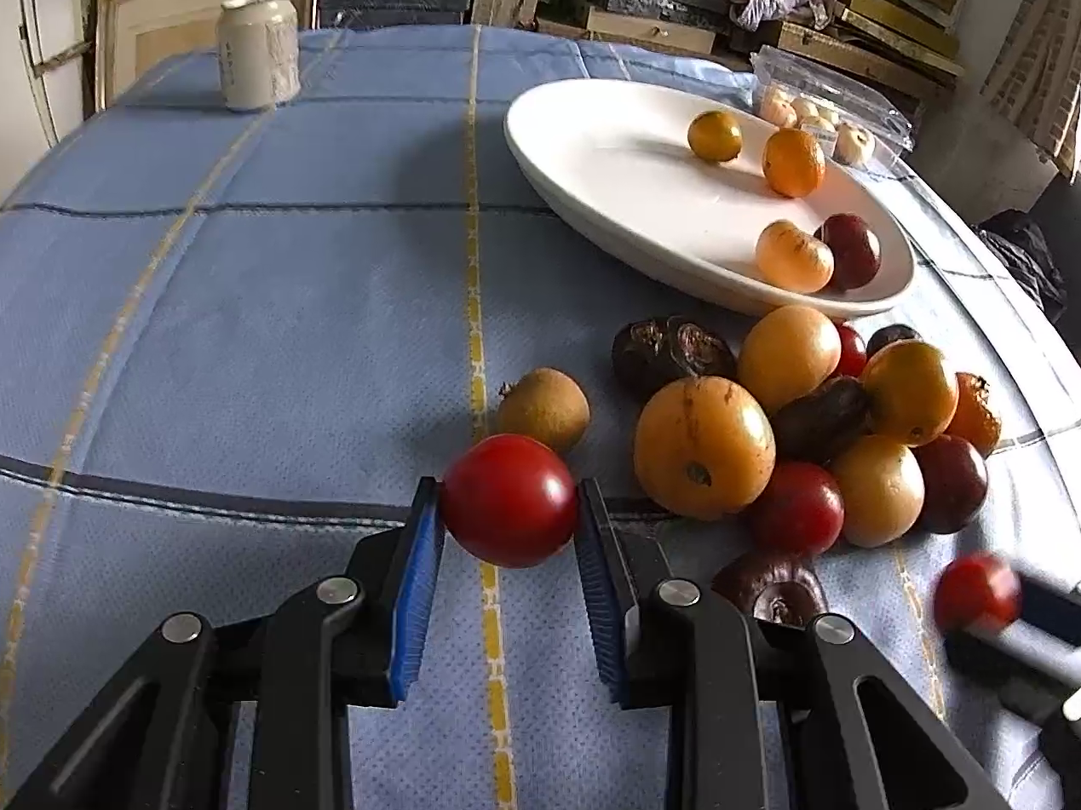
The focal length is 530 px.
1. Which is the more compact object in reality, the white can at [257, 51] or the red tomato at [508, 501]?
red tomato
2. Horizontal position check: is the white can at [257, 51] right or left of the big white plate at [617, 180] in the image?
left
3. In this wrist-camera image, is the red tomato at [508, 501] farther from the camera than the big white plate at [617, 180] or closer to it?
closer
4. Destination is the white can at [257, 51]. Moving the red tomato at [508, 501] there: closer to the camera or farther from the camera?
farther
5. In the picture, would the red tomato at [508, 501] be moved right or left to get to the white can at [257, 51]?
left
